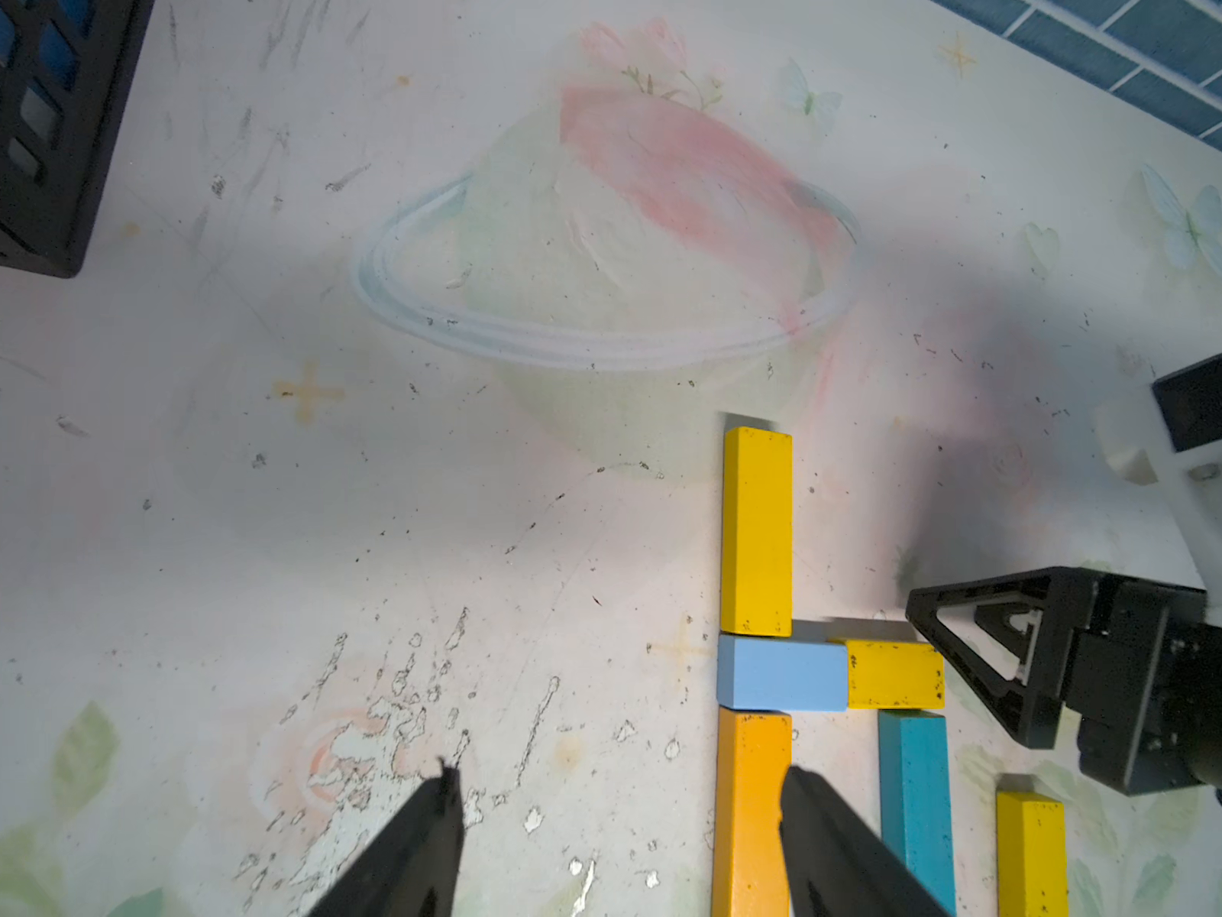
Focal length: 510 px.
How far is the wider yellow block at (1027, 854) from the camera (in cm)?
26.2
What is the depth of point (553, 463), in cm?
22.7
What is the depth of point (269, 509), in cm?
19.3
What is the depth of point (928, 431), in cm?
29.7
